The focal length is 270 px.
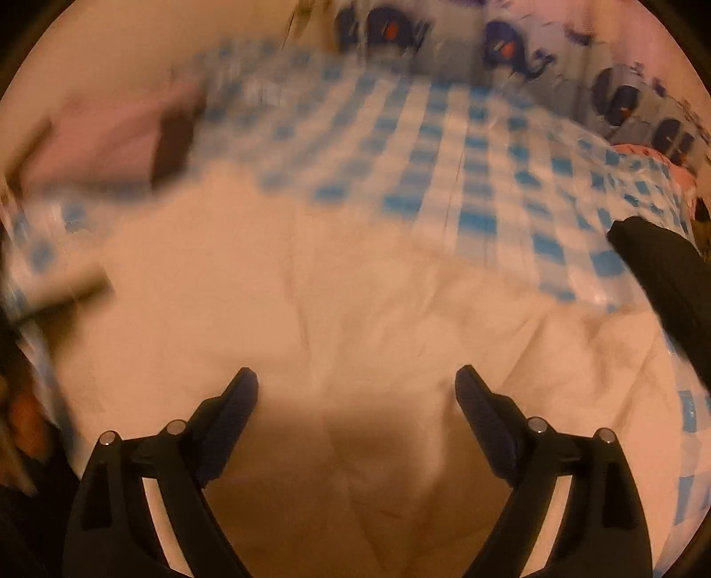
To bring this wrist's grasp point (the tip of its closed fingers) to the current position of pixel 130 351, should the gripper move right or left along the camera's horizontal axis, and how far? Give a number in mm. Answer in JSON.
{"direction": "left", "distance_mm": 227}

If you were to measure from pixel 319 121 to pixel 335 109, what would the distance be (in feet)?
0.245

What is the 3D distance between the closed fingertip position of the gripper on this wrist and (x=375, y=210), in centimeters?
30.0

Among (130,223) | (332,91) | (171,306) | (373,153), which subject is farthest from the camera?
(332,91)

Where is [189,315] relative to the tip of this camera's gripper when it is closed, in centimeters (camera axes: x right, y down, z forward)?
(-16.2, -2.1, 10.1)

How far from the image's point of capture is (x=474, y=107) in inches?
21.80

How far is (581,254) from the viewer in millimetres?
312

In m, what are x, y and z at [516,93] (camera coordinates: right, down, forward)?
(0.521, -0.673, 0.591)

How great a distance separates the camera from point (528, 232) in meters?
0.341

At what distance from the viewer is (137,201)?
1.359 feet

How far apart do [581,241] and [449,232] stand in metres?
0.245

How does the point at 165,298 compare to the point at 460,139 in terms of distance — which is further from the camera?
the point at 460,139

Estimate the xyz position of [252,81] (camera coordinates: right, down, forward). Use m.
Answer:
(-0.286, -0.602, 0.540)

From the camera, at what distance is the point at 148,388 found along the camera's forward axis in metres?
0.183

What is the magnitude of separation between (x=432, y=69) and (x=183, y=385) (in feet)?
3.543

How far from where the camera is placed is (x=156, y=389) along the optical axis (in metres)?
0.183

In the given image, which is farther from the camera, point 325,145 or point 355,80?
point 355,80

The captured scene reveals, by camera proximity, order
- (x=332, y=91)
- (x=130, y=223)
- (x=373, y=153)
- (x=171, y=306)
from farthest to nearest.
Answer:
(x=332, y=91)
(x=373, y=153)
(x=130, y=223)
(x=171, y=306)

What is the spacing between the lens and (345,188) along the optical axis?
0.424m

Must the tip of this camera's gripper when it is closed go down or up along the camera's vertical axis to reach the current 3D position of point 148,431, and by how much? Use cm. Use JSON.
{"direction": "down", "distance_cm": 7.2}

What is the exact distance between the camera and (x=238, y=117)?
56.5cm

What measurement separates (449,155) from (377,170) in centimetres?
18.2

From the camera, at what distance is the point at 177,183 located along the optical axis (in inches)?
18.17

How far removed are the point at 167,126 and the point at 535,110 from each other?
1008 mm

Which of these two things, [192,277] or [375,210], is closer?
[192,277]

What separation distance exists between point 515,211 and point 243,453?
47.6cm

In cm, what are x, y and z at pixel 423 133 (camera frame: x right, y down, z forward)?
(15.9, -39.5, 55.5)
